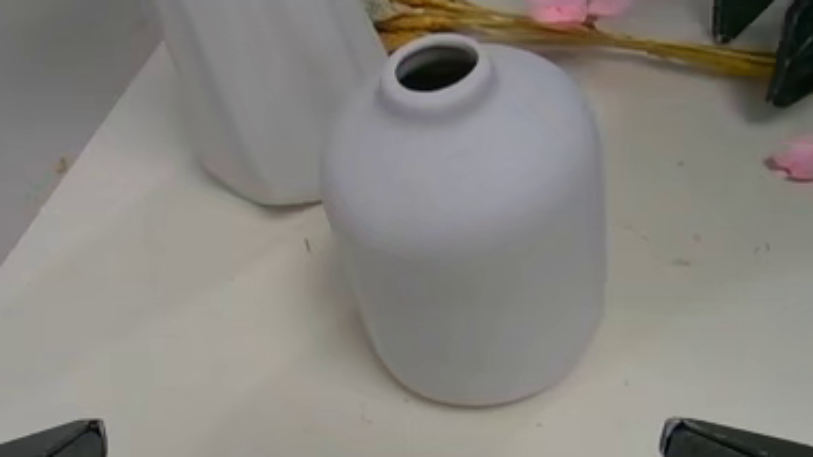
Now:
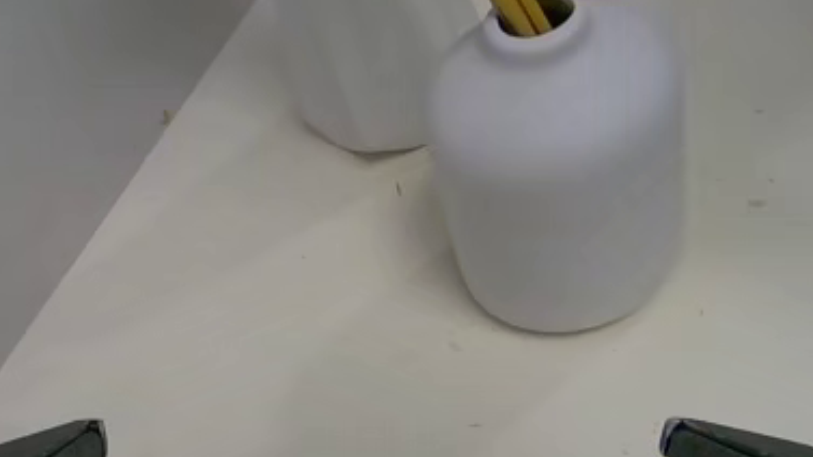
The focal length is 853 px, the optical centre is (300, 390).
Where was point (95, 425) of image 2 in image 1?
on the gripper
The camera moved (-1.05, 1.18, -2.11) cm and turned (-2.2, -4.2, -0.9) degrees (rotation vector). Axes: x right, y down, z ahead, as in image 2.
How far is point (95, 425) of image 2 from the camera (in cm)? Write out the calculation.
In image 1: it moves with the camera, so can't triangulate
Depth ≈ 10.6 cm
